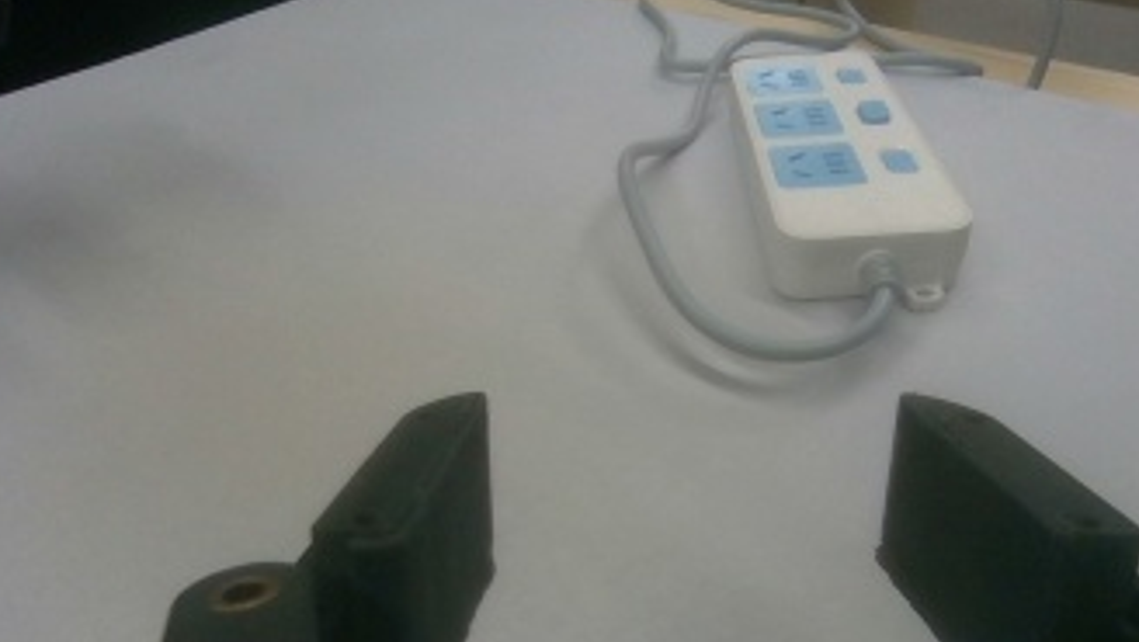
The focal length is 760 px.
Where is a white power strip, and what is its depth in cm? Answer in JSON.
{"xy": [862, 213], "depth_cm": 27.1}
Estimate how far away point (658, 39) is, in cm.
48.4
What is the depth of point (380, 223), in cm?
35.0
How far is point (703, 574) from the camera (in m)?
0.21
